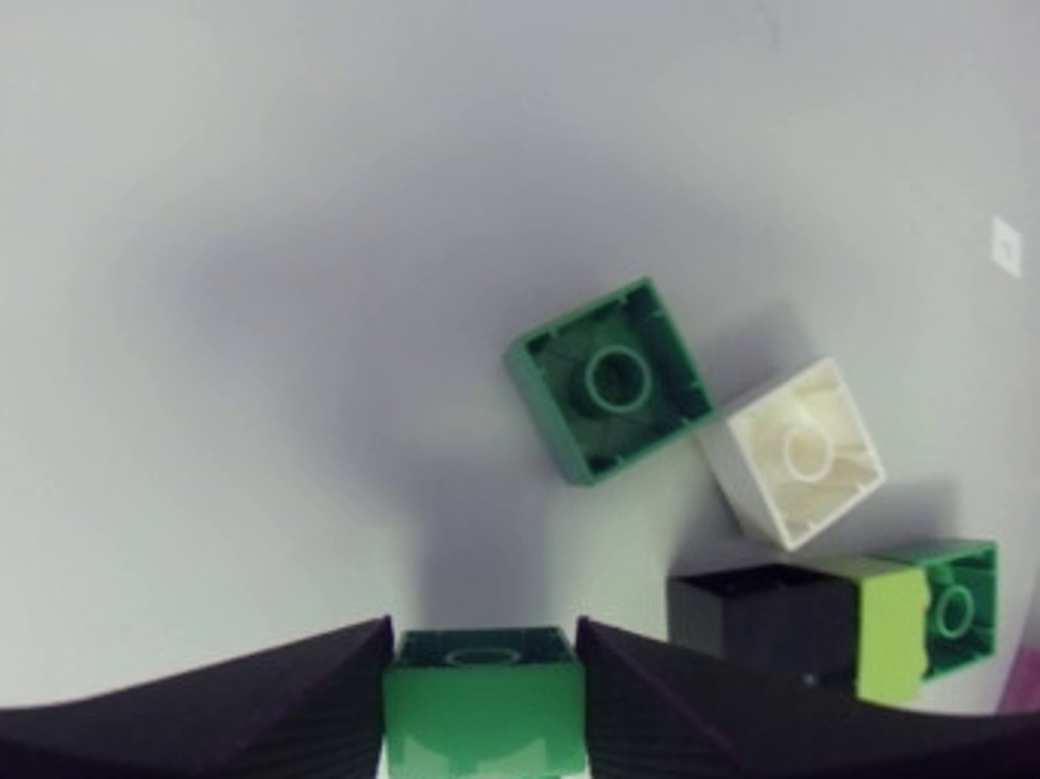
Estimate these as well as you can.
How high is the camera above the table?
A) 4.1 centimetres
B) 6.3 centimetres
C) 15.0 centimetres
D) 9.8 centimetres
C)
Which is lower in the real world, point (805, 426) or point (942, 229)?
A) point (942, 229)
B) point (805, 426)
A)
